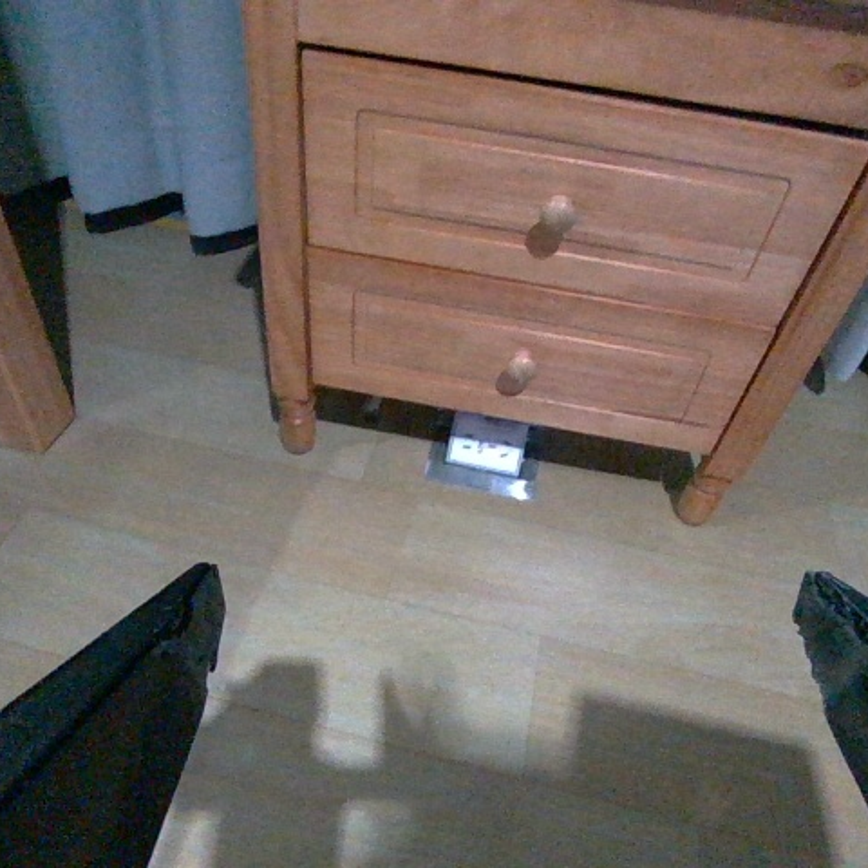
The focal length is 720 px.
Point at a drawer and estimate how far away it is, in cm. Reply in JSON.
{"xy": [702, 212], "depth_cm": 49.6}
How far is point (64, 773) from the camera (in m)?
0.07
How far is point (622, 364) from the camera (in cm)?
60.1
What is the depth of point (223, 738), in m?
0.56
